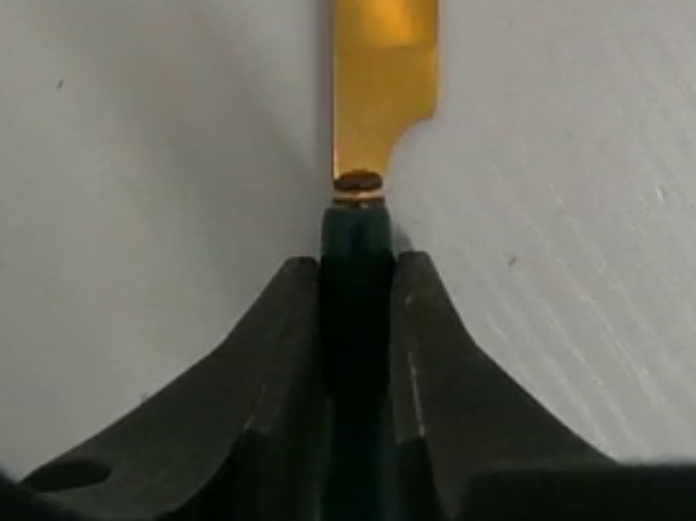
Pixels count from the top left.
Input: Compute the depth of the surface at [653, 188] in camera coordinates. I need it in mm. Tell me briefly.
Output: 146 mm.
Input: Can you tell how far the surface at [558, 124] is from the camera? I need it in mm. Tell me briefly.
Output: Close to 146 mm.
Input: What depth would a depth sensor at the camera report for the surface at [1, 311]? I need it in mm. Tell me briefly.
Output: I'd say 162 mm.
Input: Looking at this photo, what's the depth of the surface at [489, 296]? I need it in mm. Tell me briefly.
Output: 152 mm from the camera.
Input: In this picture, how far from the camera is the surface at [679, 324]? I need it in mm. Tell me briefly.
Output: Depth: 150 mm.
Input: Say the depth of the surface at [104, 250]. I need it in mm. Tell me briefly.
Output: The depth is 158 mm.
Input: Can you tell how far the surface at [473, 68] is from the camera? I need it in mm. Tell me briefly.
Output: Somewhere near 145 mm.
